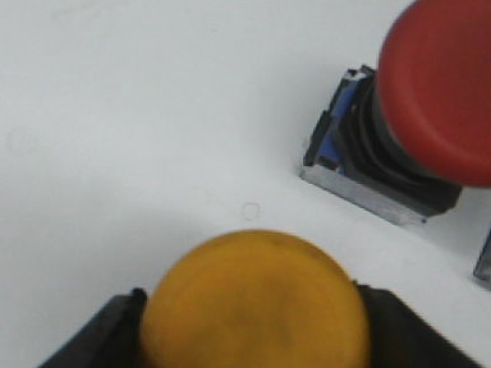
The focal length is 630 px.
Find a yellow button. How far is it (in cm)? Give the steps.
Pixel: (257, 329)
Endpoints: (142, 350), (368, 350)
Size in pixels = 368 - 142 = 226 px
Real size ≈ 3.9 cm
Depth = focal length · real size / size in pixels = 630 · 3.9 / 226 = 10.9 cm
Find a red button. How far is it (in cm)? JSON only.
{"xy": [483, 76], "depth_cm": 11.1}
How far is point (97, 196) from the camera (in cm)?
17.6
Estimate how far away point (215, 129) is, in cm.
18.2
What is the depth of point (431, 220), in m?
0.185
